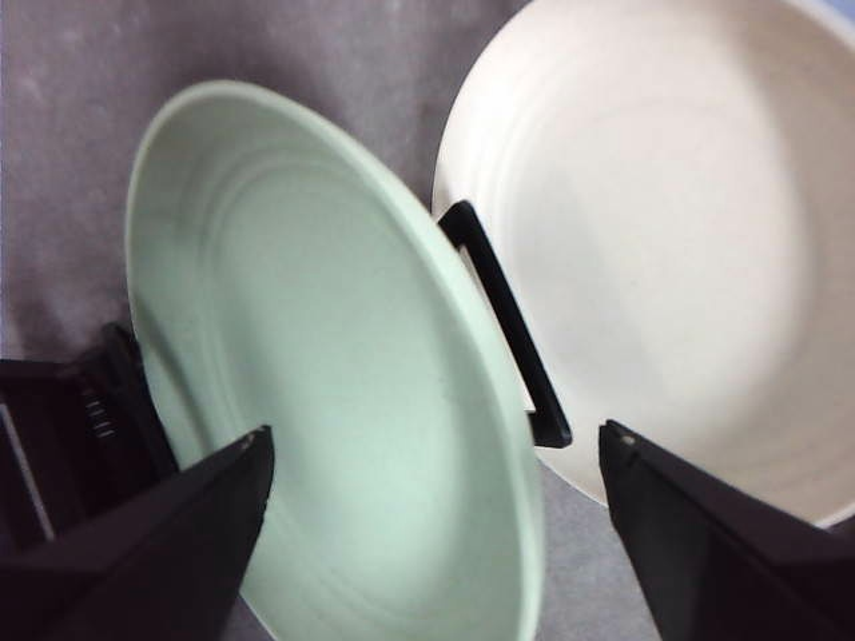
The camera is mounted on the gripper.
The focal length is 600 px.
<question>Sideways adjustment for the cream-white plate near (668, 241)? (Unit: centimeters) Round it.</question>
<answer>9 centimeters right</answer>
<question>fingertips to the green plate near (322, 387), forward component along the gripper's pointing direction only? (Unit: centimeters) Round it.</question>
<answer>about 7 centimeters</answer>
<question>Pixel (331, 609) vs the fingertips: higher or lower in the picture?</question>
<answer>lower</answer>
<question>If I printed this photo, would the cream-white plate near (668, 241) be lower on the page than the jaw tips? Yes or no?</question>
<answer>no</answer>
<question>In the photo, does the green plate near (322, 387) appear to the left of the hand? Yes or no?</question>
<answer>yes</answer>
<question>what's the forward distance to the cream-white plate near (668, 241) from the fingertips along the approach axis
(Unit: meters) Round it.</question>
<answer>about 0.11 meters</answer>
